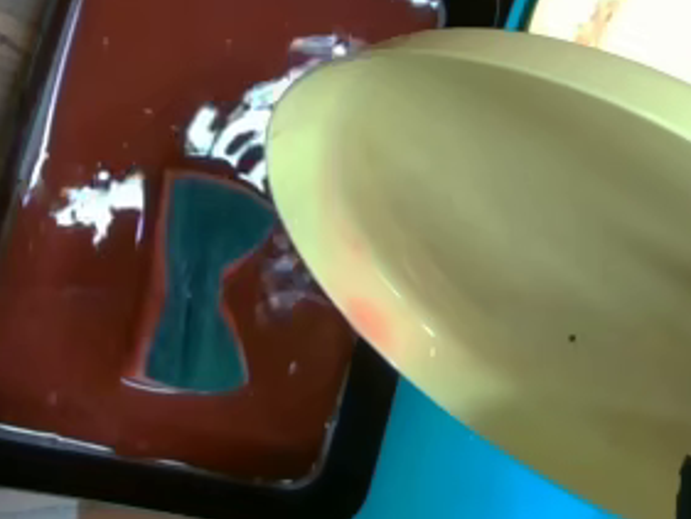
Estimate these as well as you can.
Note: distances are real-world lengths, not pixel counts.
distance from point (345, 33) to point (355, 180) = 167 mm
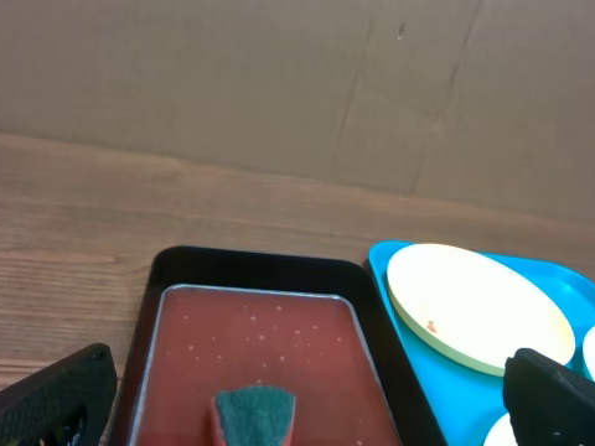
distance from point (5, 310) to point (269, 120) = 395 mm
